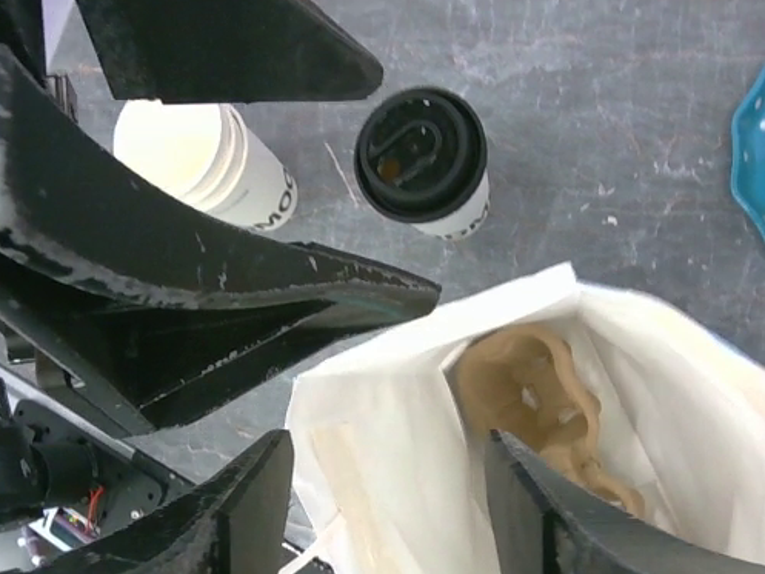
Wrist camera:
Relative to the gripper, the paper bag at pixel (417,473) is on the right.
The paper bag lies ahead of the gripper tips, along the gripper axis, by 9 centimeters.
